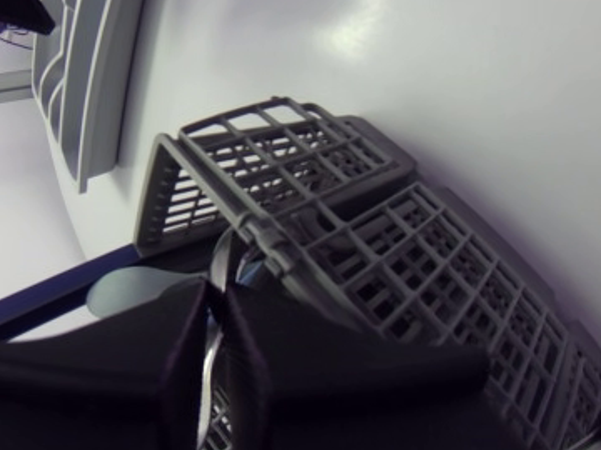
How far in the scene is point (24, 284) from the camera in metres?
0.609

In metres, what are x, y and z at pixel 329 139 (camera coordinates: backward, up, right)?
(-0.149, 0.034, 0.012)

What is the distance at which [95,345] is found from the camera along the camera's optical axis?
0.161 feet

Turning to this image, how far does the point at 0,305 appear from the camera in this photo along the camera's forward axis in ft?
0.362

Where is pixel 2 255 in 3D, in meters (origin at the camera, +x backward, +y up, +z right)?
(-0.616, -0.082, -0.618)

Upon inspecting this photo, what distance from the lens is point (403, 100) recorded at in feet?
0.599

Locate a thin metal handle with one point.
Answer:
(229,257)

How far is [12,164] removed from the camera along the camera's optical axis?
76.9cm

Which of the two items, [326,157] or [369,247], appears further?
[326,157]

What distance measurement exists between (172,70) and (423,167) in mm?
238

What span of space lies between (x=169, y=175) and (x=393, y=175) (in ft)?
0.288

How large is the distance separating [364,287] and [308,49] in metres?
0.163

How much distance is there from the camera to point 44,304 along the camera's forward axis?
122 mm

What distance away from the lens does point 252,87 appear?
24.7cm

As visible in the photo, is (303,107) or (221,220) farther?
(221,220)

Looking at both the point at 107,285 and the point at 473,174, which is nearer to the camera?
the point at 107,285

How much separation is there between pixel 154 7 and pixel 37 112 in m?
0.929

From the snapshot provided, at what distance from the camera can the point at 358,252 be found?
10.4cm
